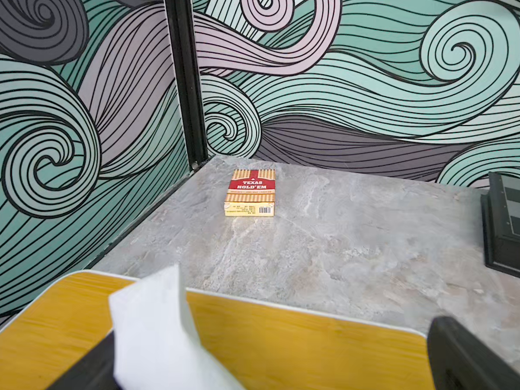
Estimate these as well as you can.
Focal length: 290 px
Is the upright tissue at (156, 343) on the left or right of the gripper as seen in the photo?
Confirmed: left.
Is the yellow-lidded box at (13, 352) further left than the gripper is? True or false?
True.
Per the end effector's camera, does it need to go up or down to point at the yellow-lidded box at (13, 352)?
Looks like down.
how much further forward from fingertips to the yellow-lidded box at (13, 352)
About 0.7 inches.
